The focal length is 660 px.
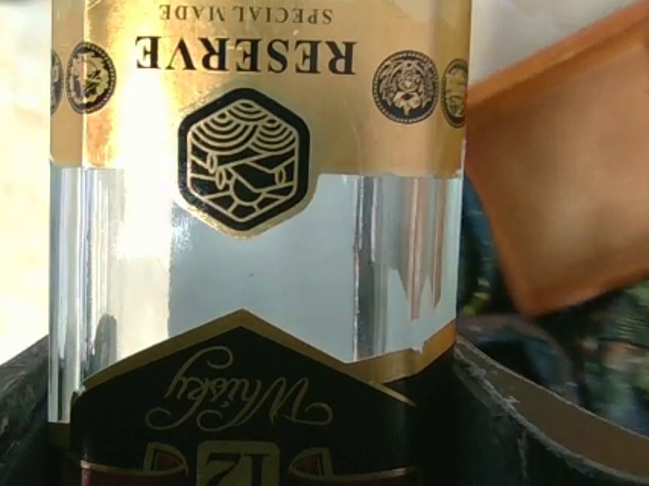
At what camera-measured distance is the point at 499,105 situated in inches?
11.21

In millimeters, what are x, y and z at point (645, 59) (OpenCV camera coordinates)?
(130, -75, 276)

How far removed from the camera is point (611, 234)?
0.29 meters

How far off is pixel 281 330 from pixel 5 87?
0.38 metres

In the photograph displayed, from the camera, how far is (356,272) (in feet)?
0.30

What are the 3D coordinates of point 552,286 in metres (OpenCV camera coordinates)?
(0.098, 0.019, 0.295)

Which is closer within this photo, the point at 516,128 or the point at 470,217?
the point at 470,217

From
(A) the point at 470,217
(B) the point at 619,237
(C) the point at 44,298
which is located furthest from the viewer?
(C) the point at 44,298

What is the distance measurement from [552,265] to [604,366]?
2.84 inches

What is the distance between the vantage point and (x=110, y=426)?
8.8 cm

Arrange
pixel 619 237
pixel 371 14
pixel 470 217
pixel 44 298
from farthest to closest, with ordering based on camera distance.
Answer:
pixel 44 298
pixel 619 237
pixel 470 217
pixel 371 14

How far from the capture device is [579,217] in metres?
0.29

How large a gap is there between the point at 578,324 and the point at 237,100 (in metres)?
0.19

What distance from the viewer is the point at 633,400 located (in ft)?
0.75

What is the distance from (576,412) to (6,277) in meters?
0.40

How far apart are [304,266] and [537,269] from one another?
229mm

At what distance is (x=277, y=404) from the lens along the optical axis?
8.9 cm

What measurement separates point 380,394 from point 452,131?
0.127 feet

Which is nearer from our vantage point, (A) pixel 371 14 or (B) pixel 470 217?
(A) pixel 371 14

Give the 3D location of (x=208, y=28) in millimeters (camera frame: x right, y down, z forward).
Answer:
(-15, -28, 85)

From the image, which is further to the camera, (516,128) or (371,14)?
(516,128)

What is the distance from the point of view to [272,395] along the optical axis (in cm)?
8.9

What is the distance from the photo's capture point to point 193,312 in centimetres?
8.8
